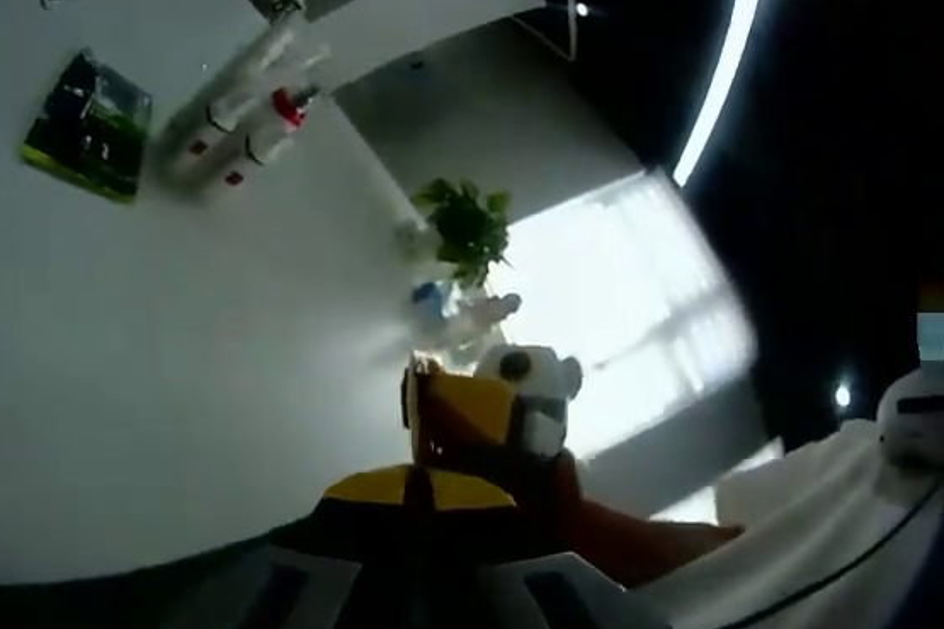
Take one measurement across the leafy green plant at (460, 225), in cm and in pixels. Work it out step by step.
Physical size ≈ 34.0 cm
Opposite edges: (458, 281), (462, 180)
Size in the image = √((462 − 458)² + (281 − 180)²) = 101 px
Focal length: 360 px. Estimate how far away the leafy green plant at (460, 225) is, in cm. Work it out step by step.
Depth = focal length × physical size ÷ size in the image = 360 × 34.0 ÷ 101 = 121.2 cm
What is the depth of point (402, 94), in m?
2.981
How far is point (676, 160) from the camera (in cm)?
229.9
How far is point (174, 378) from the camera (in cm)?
20.8
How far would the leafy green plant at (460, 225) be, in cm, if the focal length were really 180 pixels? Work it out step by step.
Depth = focal length × physical size ÷ size in the image = 180 × 34.0 ÷ 101 = 60.6 cm
